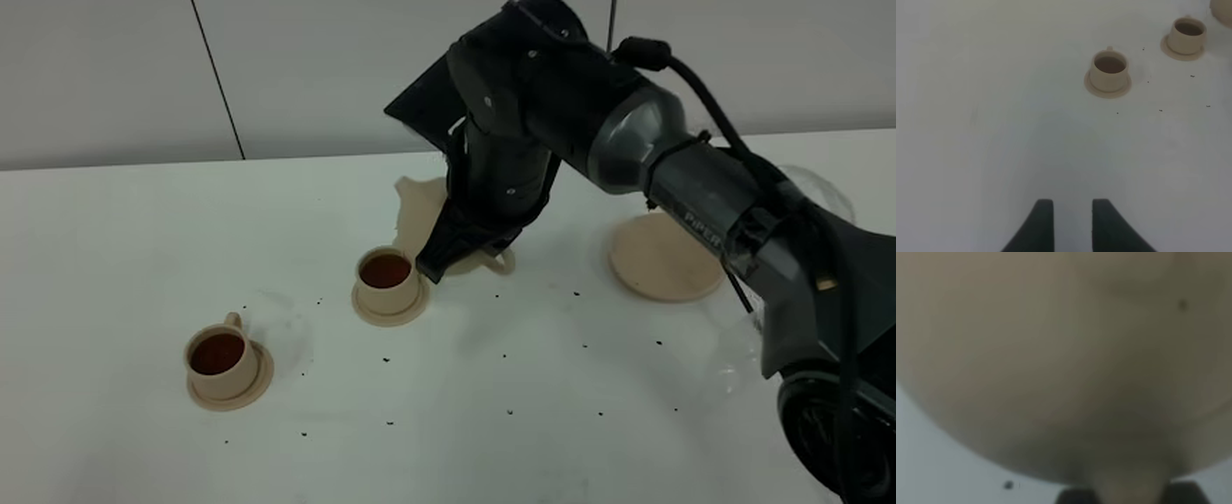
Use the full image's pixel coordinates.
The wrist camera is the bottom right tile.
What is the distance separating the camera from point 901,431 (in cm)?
22.0

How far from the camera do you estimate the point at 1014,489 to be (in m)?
0.230

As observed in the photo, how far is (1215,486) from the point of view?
24.2 centimetres

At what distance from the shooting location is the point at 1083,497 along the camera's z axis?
0.112 m

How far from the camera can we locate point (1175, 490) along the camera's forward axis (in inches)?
4.47

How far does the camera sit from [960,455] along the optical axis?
225 mm

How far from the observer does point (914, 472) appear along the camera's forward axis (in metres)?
0.223

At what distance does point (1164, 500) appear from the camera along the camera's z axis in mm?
110

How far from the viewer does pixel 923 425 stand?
0.221 metres
